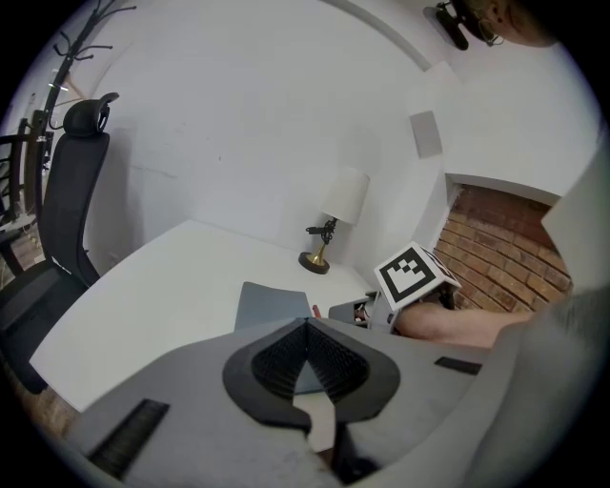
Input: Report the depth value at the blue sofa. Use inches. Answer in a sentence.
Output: I can't see the blue sofa here.
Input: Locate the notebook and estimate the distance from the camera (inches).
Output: (271, 306), 11.0 in
